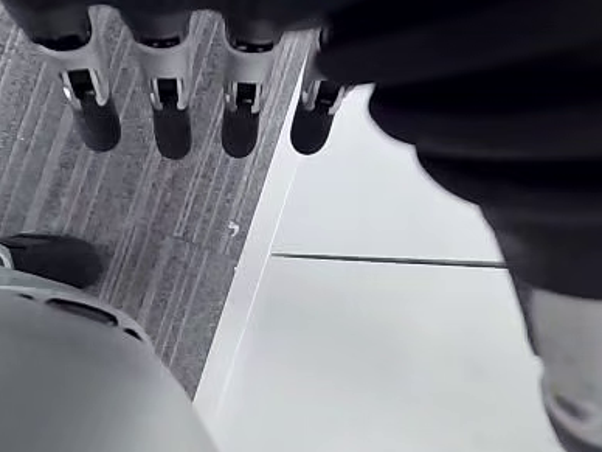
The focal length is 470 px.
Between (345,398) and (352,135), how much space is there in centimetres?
24.9

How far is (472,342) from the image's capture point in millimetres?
271

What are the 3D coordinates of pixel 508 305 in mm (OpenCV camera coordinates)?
(105, 40, 258)

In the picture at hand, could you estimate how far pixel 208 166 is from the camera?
1.926 ft

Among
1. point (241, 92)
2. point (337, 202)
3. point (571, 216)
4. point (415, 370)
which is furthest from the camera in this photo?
point (337, 202)

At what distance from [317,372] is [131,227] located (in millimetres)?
290

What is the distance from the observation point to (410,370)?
305 mm

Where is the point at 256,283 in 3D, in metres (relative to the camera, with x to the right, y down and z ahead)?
(-0.055, 0.069, 0.569)

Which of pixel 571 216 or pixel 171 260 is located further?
pixel 171 260

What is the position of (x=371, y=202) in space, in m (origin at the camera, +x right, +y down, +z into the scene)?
(0.058, -0.021, 0.406)

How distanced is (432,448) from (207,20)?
1.714 ft

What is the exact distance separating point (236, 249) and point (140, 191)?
0.144 m

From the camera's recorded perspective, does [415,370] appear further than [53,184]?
No

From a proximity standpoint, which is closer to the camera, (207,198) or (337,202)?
(337,202)

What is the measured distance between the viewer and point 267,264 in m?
0.563

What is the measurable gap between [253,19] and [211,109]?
1.742 ft

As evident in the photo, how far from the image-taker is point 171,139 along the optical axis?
0.173 metres

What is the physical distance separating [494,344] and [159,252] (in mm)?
412

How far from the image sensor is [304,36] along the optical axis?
64.5cm

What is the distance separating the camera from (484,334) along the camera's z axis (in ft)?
0.870

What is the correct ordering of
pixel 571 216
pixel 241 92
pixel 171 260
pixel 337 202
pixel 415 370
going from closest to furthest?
pixel 571 216 < pixel 241 92 < pixel 415 370 < pixel 337 202 < pixel 171 260

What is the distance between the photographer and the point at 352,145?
1.540 feet

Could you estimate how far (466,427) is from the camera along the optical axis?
0.844ft
